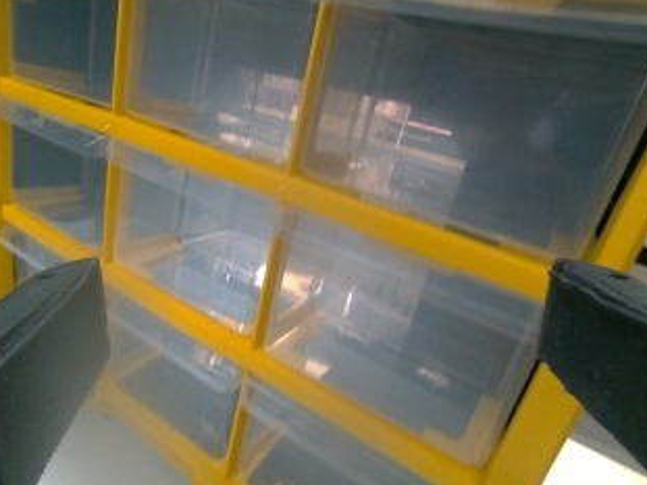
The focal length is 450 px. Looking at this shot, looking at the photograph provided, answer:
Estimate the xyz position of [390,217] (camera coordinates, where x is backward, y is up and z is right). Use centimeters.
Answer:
(-18.5, 1.0, 2.6)

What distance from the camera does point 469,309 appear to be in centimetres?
18.2

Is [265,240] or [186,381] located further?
[186,381]

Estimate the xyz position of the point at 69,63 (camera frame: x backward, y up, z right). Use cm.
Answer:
(-27.0, 11.3, -16.0)

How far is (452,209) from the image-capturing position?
17.7 centimetres

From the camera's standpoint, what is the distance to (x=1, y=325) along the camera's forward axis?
0.062 m

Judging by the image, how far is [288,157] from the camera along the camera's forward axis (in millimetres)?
207

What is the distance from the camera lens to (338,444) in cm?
21.6

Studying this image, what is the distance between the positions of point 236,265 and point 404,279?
8.9cm

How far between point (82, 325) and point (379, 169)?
0.447 ft

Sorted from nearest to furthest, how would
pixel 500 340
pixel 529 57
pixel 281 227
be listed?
1. pixel 529 57
2. pixel 500 340
3. pixel 281 227

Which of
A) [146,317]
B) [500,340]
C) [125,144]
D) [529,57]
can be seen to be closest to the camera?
[529,57]

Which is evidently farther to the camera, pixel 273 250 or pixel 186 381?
pixel 186 381

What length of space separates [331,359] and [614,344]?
15.2cm

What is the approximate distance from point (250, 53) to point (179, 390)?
204 millimetres

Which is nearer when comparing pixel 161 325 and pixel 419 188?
pixel 419 188

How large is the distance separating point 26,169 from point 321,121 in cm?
24.1

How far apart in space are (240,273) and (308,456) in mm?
104

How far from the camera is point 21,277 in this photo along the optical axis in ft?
1.122

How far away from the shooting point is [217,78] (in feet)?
0.714

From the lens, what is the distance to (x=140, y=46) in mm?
235

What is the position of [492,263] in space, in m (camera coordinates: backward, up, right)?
(-0.169, -0.008, 0.060)

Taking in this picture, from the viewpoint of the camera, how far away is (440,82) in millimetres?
171
